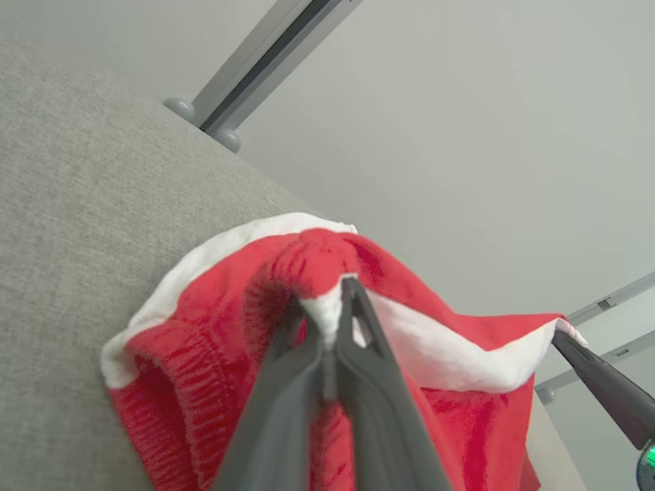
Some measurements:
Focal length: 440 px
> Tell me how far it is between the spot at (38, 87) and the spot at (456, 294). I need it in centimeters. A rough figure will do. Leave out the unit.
89
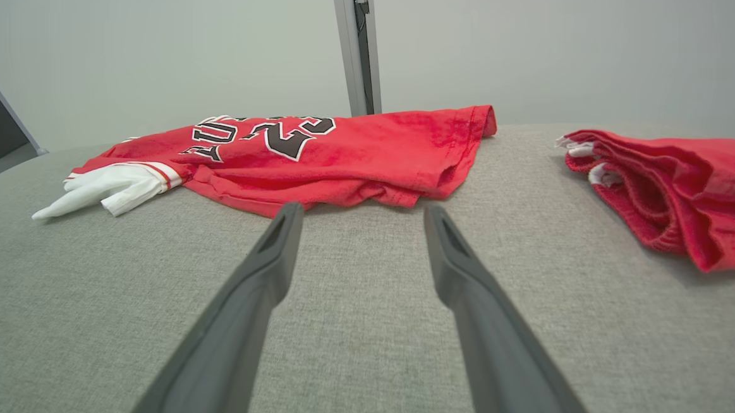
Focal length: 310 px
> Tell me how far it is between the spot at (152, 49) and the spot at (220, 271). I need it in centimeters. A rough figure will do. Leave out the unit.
71
